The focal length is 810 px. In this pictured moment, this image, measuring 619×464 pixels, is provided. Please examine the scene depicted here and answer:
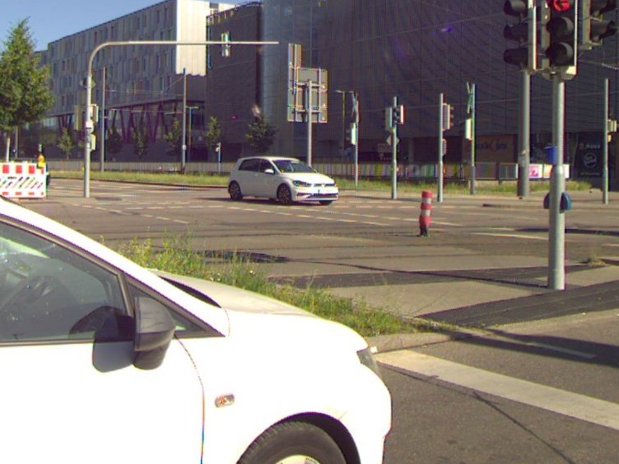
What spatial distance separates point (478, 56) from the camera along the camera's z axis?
82.1 metres

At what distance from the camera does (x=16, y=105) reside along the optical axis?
1339 inches

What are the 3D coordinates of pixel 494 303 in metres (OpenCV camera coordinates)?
(1.69, 0.62, 8.26)

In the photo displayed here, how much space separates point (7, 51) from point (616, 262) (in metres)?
28.8

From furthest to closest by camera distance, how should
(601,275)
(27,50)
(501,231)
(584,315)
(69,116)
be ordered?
1. (27,50)
2. (69,116)
3. (501,231)
4. (601,275)
5. (584,315)

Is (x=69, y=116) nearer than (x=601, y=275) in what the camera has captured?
No

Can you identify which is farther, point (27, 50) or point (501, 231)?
point (27, 50)

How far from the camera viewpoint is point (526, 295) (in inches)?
346

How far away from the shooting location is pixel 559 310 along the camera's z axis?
8181 millimetres

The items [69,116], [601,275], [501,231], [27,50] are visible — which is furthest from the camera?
[27,50]

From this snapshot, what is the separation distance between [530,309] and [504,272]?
2088 millimetres

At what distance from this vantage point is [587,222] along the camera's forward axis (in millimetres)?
19133

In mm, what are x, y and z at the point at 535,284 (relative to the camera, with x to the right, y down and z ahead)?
(2375, 509, 9538)

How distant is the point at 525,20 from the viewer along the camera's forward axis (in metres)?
9.45

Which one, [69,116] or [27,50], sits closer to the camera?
[69,116]

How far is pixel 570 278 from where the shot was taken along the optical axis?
32.7 ft

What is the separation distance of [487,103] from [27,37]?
55.3m

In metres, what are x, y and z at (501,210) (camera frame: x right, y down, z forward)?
(4.66, -0.59, 21.75)

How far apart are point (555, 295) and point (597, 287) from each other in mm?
801

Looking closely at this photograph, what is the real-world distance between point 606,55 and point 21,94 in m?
53.8

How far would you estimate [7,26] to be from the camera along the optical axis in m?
34.1

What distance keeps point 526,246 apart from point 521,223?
541 centimetres

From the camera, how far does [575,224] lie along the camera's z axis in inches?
730
